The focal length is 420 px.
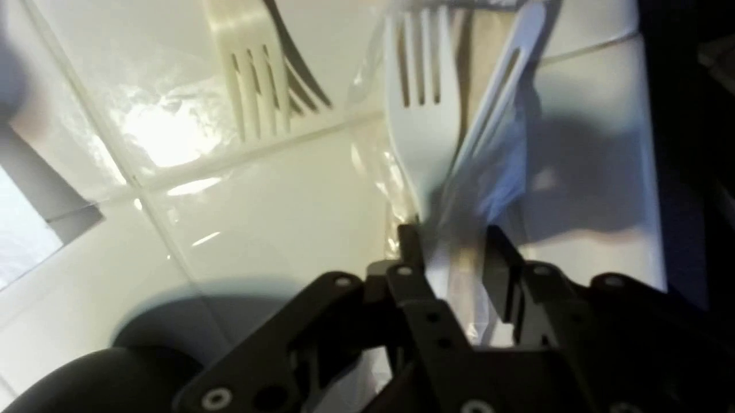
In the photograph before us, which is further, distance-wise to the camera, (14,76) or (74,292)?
(74,292)

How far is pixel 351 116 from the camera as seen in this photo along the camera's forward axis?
0.572 ft

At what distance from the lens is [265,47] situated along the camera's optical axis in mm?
164

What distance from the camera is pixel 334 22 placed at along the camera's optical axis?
0.524 ft

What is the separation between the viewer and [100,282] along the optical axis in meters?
0.22

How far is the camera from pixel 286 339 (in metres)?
0.10

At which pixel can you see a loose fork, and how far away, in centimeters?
(250, 63), 16.7 centimeters

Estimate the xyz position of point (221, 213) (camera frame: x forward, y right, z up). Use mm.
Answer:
(195, -69, -3)

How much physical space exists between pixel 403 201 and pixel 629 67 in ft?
0.32

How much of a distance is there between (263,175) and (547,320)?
0.13 meters

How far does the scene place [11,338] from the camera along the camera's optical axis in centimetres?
24.3

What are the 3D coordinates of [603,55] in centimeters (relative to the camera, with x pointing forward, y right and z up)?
(15.3, 8.4, 5.5)

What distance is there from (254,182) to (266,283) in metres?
0.05

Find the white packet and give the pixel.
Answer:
(502, 170)

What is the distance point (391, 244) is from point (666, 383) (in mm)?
113

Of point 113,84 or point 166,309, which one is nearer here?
point 113,84

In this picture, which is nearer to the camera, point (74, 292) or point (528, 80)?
point (528, 80)

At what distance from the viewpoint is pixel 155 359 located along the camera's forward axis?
0.698ft

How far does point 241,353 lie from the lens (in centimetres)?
9.2
